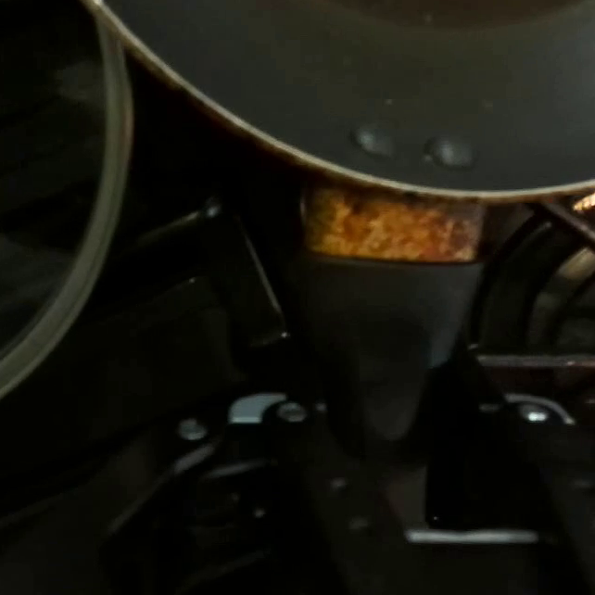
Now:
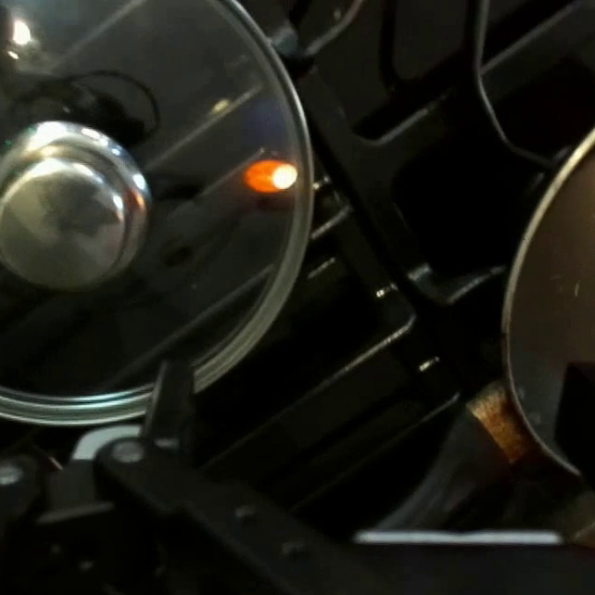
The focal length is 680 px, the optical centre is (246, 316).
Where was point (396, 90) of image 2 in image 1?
hidden
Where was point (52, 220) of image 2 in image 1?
out of view
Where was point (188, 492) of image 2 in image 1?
on the gripper
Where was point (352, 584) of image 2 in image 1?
on the gripper
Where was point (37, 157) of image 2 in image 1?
out of view
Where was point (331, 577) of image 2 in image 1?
on the gripper
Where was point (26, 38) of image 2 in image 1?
out of view
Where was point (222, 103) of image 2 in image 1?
out of view
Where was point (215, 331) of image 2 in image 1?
out of view
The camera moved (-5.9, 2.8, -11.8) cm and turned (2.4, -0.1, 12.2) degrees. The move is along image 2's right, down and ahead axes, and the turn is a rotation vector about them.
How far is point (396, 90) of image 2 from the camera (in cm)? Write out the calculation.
Same point in image 1: hidden, so can't triangulate
Estimated depth ≈ 31.7 cm
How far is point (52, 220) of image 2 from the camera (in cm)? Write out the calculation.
Same point in image 1: out of view, so can't triangulate
Estimated depth ≈ 22.0 cm
